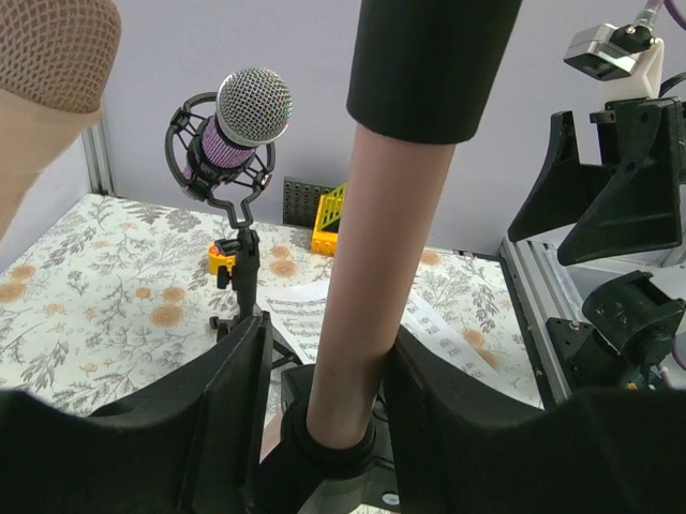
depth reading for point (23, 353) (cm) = 49.5
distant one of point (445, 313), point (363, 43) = point (445, 313)
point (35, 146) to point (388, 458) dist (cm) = 13.9
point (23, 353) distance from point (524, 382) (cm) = 58.6
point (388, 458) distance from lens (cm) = 14.4
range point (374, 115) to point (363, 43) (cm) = 1.2
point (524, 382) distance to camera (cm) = 57.2
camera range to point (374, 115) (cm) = 8.0
